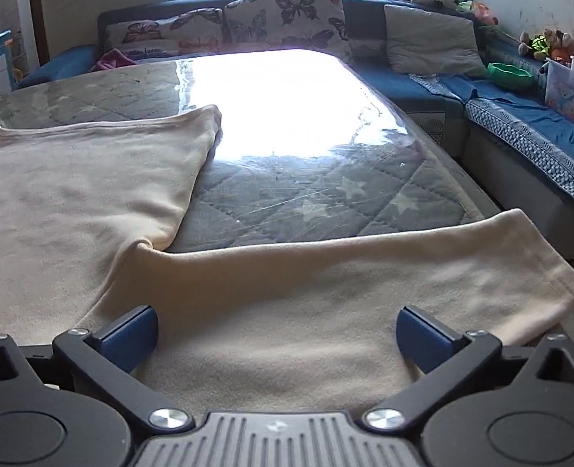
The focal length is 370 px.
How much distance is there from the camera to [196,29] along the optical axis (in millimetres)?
1539

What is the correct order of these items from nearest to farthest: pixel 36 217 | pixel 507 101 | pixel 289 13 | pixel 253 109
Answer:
pixel 36 217
pixel 253 109
pixel 507 101
pixel 289 13

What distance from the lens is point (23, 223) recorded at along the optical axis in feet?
0.685

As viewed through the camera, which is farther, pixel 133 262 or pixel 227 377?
pixel 133 262

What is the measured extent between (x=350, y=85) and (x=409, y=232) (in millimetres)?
300

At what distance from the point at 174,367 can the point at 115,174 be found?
175mm

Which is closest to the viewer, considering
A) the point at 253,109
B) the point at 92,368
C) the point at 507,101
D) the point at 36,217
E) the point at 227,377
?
the point at 92,368

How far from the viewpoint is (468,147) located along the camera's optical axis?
4.803 feet

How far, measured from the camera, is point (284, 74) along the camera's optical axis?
1.534ft

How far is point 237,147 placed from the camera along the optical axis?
29.7 cm

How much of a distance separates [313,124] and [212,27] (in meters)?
1.563

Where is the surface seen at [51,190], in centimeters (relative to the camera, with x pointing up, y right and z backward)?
(3.2, -17.9, -24.0)

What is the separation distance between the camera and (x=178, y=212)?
0.217 meters

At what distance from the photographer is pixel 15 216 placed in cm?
21.4

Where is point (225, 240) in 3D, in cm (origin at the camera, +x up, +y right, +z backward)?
(-0.4, -3.5, -20.9)

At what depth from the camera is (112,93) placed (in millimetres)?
428

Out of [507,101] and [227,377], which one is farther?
[507,101]

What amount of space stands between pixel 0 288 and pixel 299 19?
180.3 cm

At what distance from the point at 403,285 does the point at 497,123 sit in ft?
4.545

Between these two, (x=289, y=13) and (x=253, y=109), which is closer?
(x=253, y=109)

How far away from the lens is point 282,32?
5.270 ft

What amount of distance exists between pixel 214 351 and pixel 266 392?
29 millimetres

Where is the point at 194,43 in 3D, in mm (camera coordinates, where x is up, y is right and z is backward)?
(902, -435, -1555)
